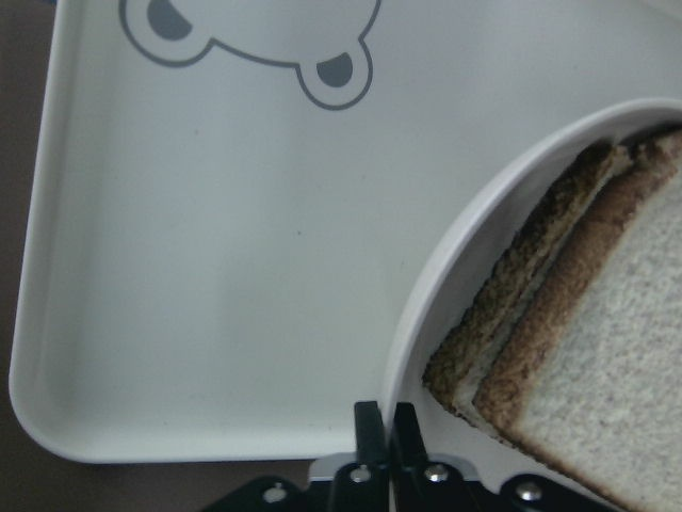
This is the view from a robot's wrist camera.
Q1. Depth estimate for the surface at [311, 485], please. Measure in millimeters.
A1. 117 mm

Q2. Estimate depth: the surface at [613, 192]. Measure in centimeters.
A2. 17.8 cm

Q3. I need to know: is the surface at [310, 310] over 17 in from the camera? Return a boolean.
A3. False

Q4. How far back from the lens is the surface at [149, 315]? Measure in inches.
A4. 8.0 in

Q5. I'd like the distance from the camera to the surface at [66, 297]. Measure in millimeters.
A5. 191 mm

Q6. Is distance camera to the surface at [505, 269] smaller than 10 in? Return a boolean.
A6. True

